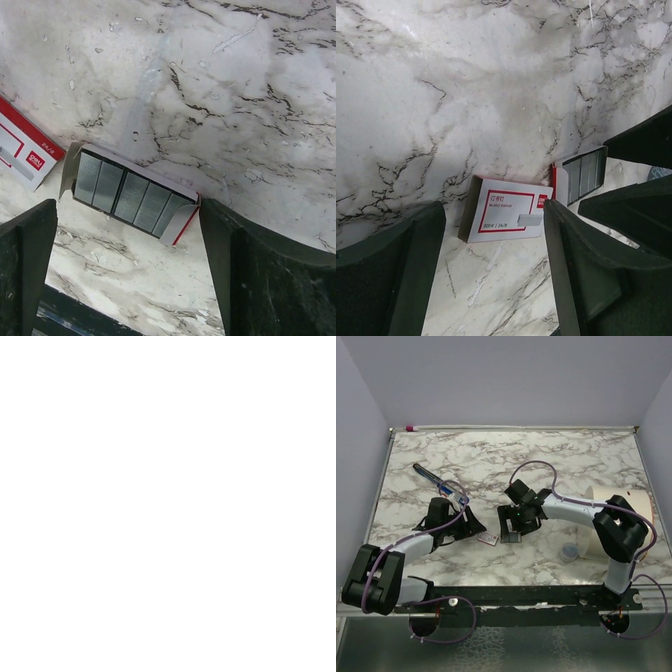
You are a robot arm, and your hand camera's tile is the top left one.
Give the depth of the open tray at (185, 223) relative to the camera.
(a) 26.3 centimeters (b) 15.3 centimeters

(b)

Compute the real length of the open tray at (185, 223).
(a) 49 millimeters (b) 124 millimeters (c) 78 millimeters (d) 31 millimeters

(c)

